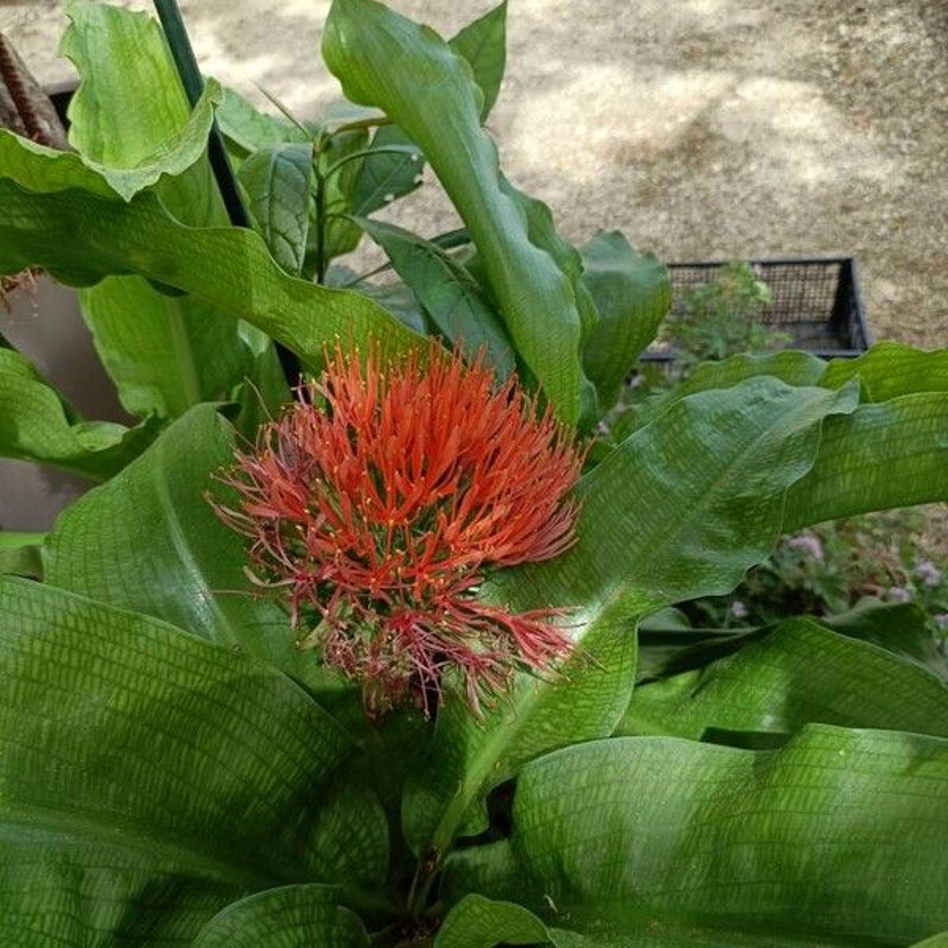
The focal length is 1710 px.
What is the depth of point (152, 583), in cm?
78.7
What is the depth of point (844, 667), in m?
0.810
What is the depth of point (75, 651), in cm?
70.5
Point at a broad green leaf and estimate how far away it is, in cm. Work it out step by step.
Position in the image: (628, 579)
Edge pixels: (410, 839), (789, 389)
Apparent size = √((789 − 410)² + (839 − 389)²) = 588 px
Physical size ≈ 26.7 cm
Depth = focal length × physical size ÷ apparent size = 1710 × 26.7 ÷ 588 = 77.6 cm
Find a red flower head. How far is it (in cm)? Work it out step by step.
Position in the image: (408, 520)
Edge pixels: (338, 349), (477, 710)
Apparent size = √((477 − 338)² + (710 − 349)²) = 387 px
Physical size ≈ 16.6 cm
Depth = focal length × physical size ÷ apparent size = 1710 × 16.6 ÷ 387 = 73.3 cm
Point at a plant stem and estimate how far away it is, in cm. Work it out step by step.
Position in the image: (321, 226)
Edge pixels: (318, 157), (321, 283)
Apparent size = √((321 − 318)² + (283 − 157)²) = 126 px
Physical size ≈ 7.0 cm
Depth = focal length × physical size ÷ apparent size = 1710 × 7.0 ÷ 126 = 95.0 cm
